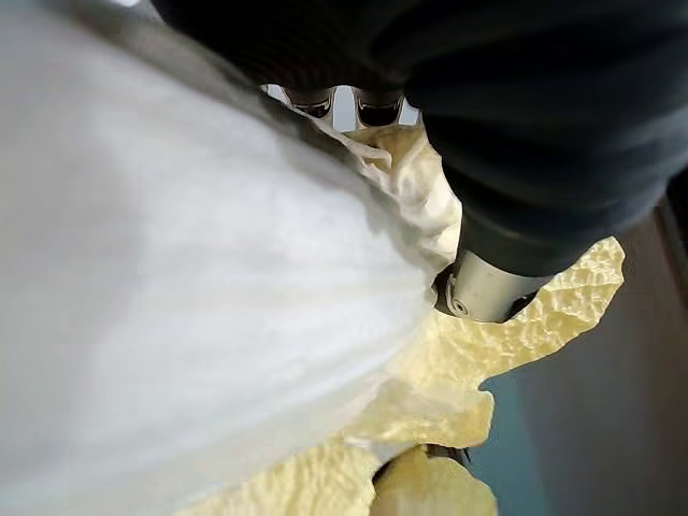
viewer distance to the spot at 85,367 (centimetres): 7.8
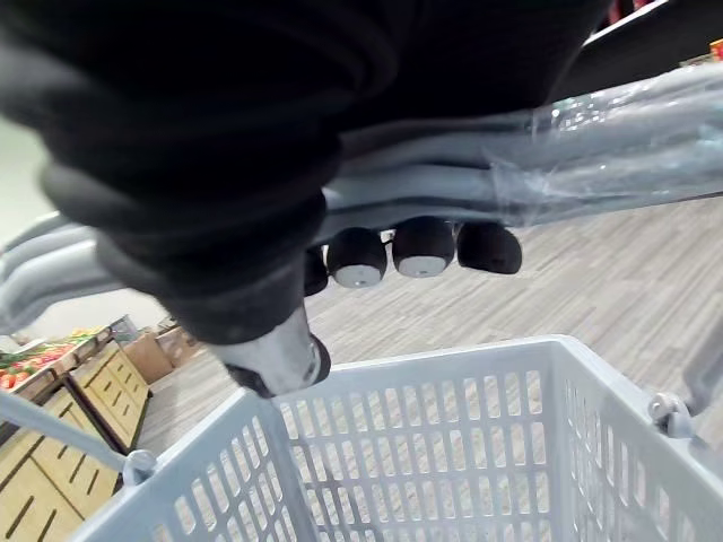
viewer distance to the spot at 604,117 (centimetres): 7.0
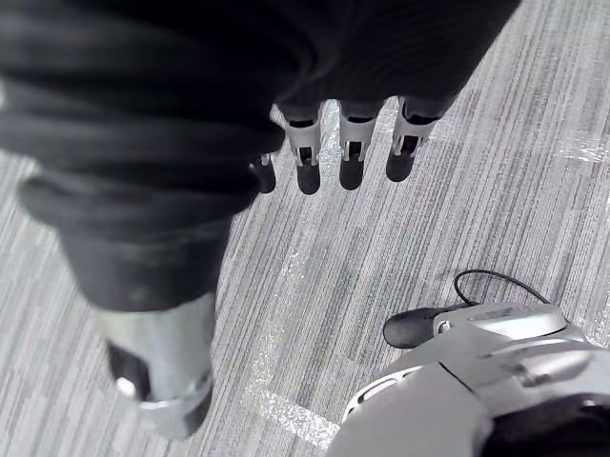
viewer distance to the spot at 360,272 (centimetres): 61.6
